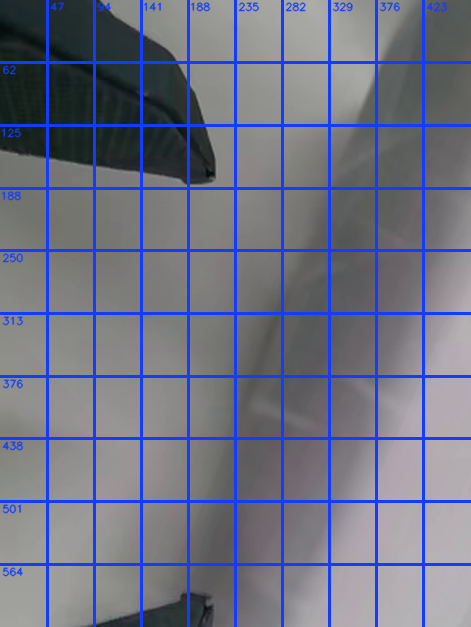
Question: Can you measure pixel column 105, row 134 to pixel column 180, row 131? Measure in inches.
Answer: 0.4

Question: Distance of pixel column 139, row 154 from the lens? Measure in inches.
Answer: 3.5

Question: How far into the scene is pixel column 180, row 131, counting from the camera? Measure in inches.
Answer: 3.2

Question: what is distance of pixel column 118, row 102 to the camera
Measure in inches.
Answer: 2.7

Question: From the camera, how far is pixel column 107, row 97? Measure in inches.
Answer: 2.7

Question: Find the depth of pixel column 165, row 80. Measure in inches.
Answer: 2.9

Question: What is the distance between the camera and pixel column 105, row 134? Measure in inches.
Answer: 3.1

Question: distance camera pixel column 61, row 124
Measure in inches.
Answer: 3.0

